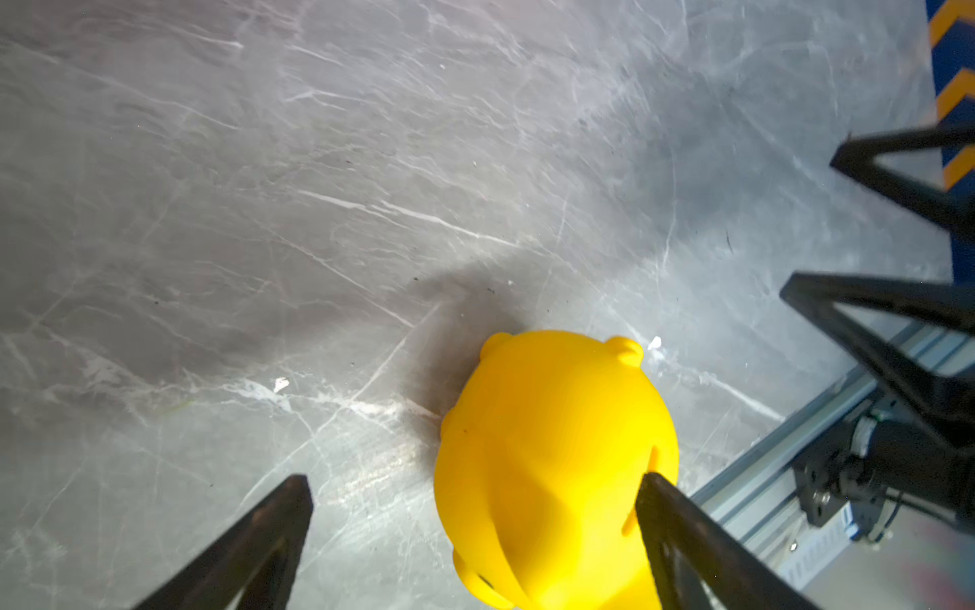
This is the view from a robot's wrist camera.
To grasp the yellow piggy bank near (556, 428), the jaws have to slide right.
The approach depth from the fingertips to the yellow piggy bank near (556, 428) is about 3 cm.
